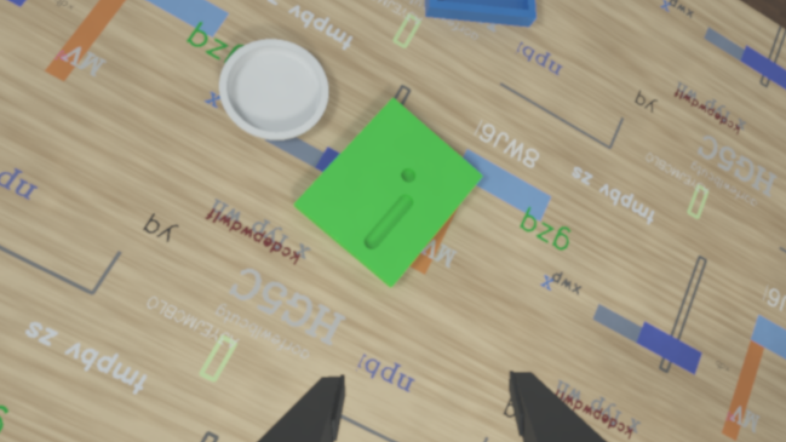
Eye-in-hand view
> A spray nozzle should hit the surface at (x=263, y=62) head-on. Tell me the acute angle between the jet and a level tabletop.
About 89 deg
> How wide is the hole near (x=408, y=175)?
About 10 millimeters
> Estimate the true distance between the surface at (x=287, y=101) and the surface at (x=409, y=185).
About 96 millimeters
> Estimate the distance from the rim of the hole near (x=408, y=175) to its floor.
About 5 millimeters
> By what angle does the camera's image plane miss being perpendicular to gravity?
About 15 deg
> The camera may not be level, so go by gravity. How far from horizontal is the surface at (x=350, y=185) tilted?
About 0 deg
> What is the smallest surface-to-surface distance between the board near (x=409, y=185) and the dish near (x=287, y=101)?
About 24 millimeters
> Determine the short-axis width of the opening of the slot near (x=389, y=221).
About 10 millimeters
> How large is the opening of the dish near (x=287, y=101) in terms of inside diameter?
About 59 millimeters
